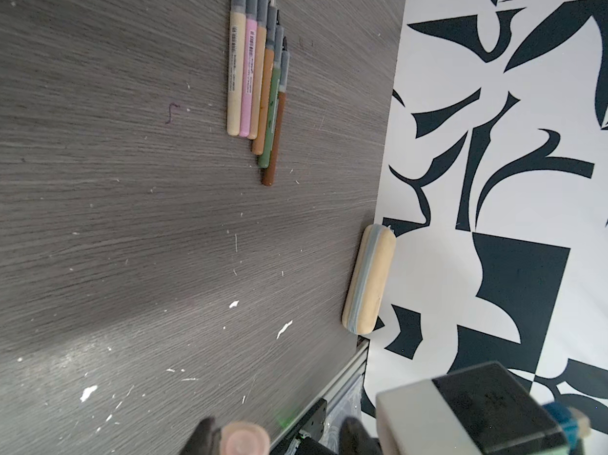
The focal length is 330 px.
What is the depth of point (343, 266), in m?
0.530
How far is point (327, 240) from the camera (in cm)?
46.1
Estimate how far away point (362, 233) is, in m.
0.571
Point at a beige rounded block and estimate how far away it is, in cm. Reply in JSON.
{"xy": [372, 276], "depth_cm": 54.0}
